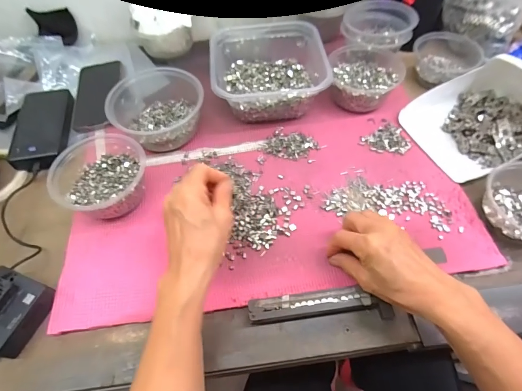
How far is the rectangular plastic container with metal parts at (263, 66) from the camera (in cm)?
52.1
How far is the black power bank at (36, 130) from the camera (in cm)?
50.0
